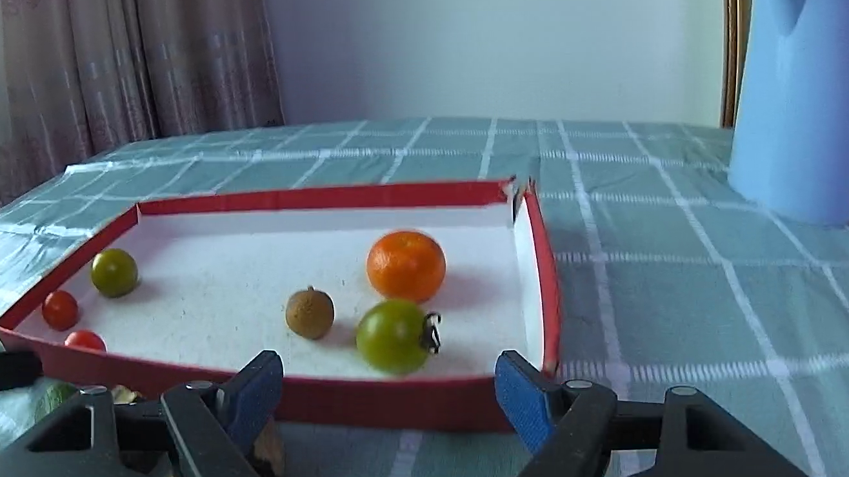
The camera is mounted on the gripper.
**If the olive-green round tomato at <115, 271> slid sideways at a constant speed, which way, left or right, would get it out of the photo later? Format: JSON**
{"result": "right"}

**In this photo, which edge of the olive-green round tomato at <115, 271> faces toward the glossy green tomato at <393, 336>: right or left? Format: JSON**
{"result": "right"}

